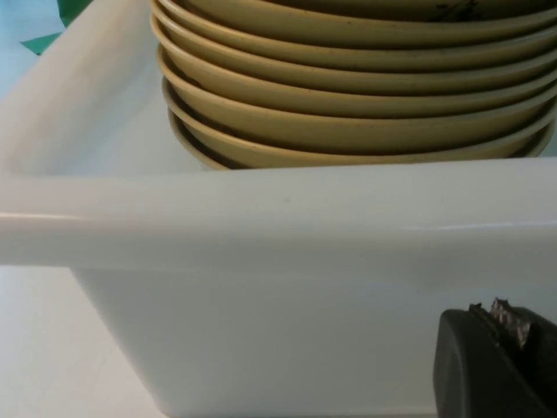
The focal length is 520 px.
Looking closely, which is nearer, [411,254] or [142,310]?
[411,254]

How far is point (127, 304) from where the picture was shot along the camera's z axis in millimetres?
179

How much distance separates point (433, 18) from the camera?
18.9 cm

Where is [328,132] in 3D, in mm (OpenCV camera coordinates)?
(20, -31, 211)

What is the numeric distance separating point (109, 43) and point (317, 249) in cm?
17.6

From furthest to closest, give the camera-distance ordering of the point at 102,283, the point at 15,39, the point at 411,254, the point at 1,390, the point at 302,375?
1. the point at 15,39
2. the point at 1,390
3. the point at 302,375
4. the point at 102,283
5. the point at 411,254

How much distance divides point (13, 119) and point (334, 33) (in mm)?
116

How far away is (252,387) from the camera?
0.219 m

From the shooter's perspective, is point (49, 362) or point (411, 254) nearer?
point (411, 254)

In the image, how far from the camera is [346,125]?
0.675 ft

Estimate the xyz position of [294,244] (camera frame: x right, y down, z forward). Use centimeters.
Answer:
(0.4, 0.9, 12.6)

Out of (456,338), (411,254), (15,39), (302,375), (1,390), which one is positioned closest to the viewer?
(456,338)

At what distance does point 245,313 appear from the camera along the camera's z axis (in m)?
0.180

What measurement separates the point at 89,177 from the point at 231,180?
40 mm

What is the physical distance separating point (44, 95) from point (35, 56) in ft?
1.737

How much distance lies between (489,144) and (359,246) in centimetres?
12.2

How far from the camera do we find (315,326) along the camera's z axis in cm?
18.3

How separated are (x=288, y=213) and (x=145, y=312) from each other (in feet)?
0.263

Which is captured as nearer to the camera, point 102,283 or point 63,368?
point 102,283

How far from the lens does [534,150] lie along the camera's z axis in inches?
9.68

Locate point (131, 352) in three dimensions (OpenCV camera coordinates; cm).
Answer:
(-5.7, 5.6, 20.4)

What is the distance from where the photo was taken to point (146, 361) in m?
0.209

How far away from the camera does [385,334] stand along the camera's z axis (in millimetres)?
183
